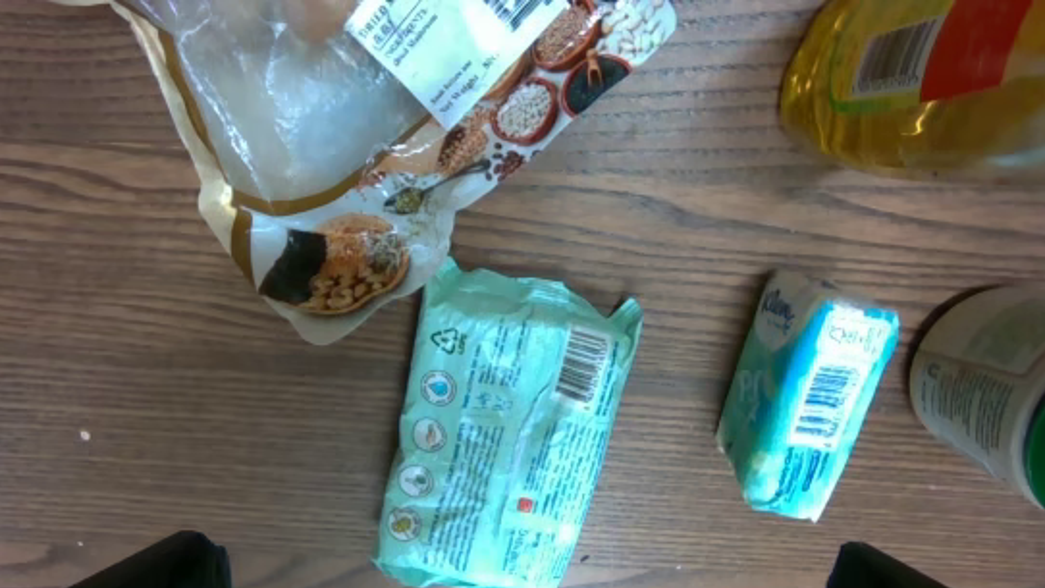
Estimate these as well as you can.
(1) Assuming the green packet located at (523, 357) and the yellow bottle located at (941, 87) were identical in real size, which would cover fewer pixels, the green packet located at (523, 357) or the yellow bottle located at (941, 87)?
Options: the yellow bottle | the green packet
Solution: the green packet
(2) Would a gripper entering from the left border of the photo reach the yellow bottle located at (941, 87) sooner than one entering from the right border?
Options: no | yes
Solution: no
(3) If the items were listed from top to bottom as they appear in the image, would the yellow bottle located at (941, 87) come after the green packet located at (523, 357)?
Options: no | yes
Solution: no
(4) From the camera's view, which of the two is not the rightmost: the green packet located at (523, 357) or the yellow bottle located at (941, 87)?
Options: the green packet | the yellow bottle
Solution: the green packet
